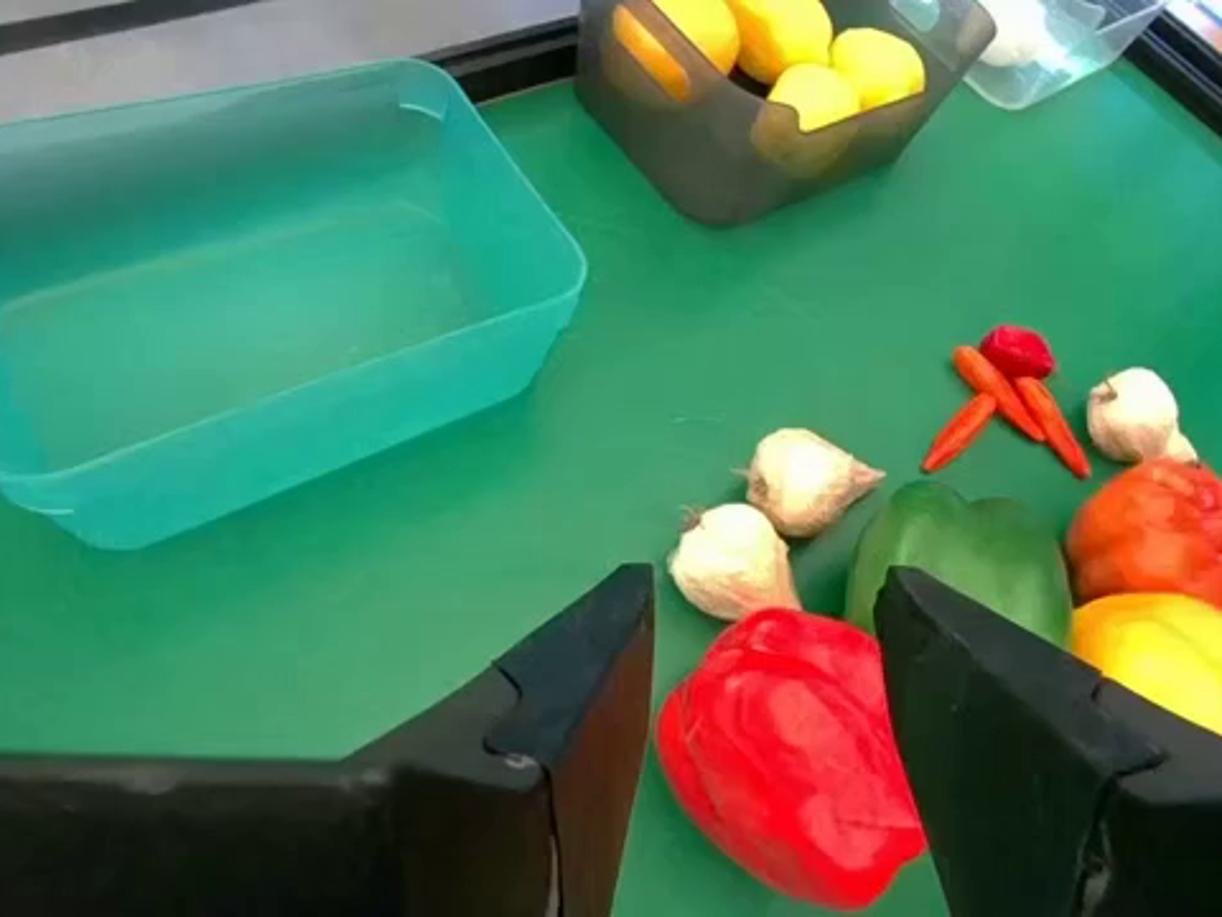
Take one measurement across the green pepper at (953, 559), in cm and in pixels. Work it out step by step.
Real span ≈ 7.0 cm
Edges: (855, 552), (1066, 569)
Span in the image = √((1066 − 855)² + (569 − 552)²) = 212 px
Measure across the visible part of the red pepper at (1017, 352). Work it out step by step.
Real span ≈ 3.3 cm
Edges: (983, 352), (1050, 352)
Span in the image = 1050 − 983 = 67 px
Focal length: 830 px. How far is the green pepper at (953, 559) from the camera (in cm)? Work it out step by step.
Depth = focal length × real span / span in the image = 830 × 7.0 / 212 = 27.4 cm
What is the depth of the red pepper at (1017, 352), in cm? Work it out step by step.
Depth = focal length × real span / span in the image = 830 × 3.3 / 67 = 40.9 cm
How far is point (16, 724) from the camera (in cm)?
23.3
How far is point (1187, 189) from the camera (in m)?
0.565
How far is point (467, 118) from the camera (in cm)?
31.4
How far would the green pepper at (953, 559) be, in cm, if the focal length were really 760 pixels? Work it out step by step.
Depth = focal length × real span / span in the image = 760 × 7.0 / 212 = 25.1 cm
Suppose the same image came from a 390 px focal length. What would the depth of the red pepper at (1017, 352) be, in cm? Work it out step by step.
Depth = focal length × real span / span in the image = 390 × 3.3 / 67 = 19.2 cm
